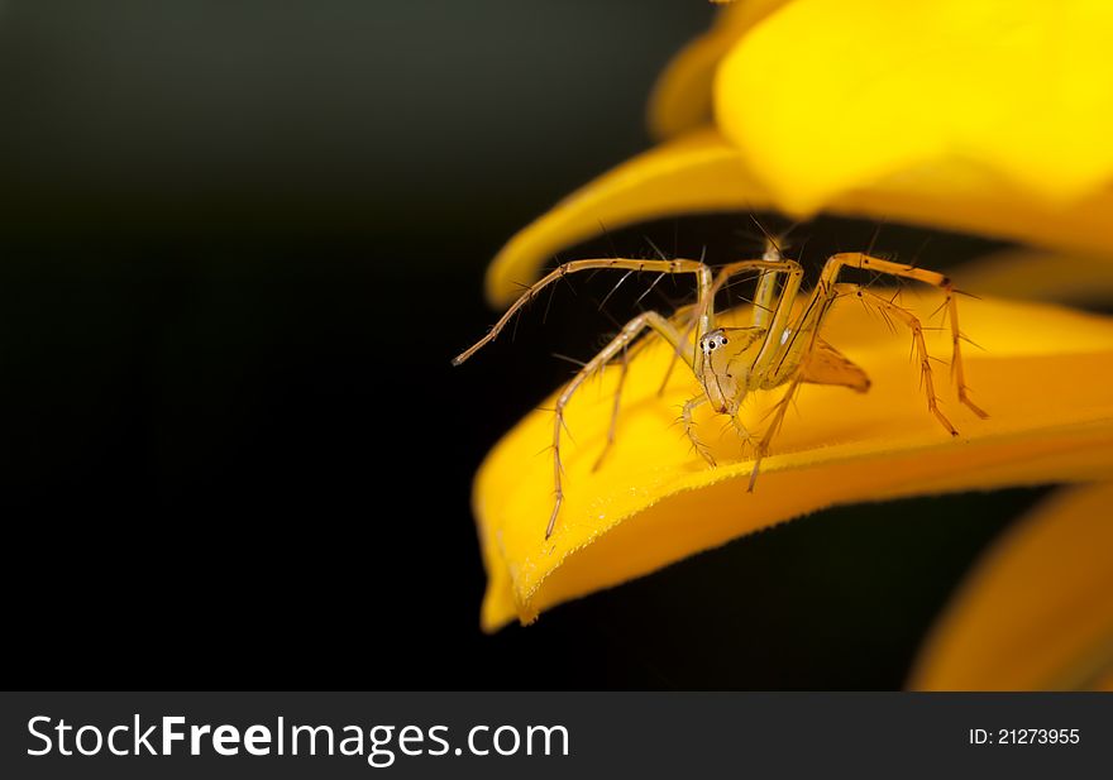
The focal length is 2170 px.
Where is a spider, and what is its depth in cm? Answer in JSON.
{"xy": [749, 344], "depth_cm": 8.2}
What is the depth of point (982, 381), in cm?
7.4
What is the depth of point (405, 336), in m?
0.115
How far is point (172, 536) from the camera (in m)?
0.107
